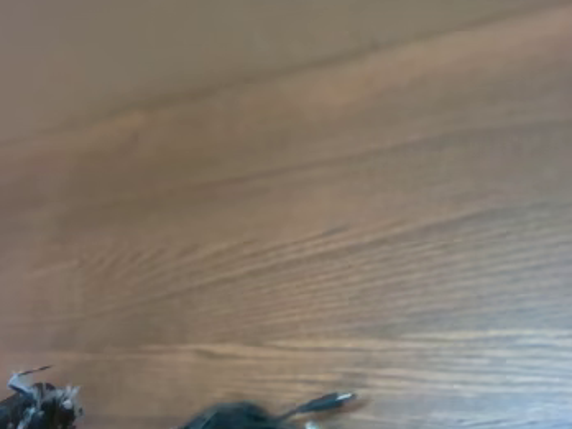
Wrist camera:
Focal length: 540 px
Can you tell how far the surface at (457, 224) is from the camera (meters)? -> The depth is 0.502 m.
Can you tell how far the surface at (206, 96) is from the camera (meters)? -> The depth is 0.787 m.
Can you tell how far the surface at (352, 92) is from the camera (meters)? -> The depth is 0.656 m.
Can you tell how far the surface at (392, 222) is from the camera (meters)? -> The depth is 0.537 m.
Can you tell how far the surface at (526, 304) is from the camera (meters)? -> The depth is 0.434 m.
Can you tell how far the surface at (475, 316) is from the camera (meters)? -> The depth is 0.450 m.
